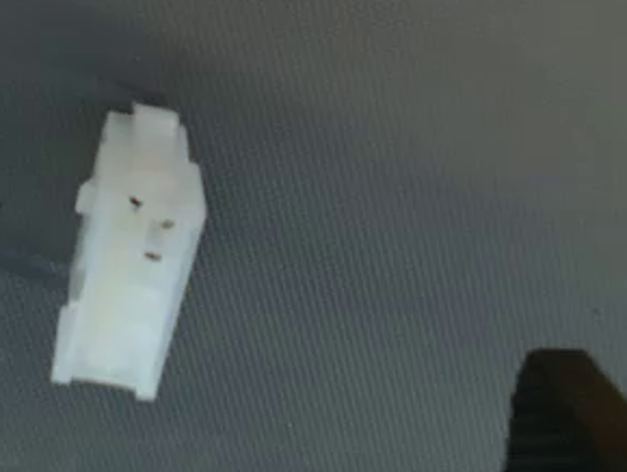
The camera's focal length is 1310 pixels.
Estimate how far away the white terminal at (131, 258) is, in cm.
14.9
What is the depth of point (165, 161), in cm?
14.5
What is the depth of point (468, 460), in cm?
18.0
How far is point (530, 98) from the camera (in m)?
0.16
